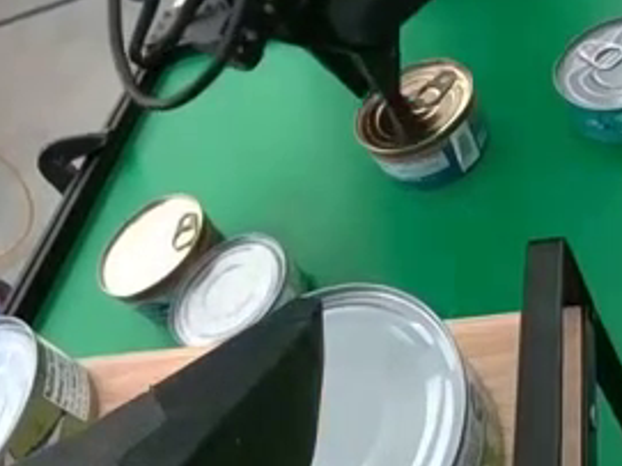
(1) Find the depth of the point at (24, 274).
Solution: about 64.5 cm
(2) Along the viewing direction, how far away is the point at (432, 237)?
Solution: about 46.2 cm
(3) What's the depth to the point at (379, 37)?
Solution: about 41.0 cm
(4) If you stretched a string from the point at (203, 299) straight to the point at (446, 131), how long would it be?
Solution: about 18.7 cm
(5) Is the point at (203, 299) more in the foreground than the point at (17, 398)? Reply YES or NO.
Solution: NO
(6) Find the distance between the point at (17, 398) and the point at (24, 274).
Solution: about 39.7 cm
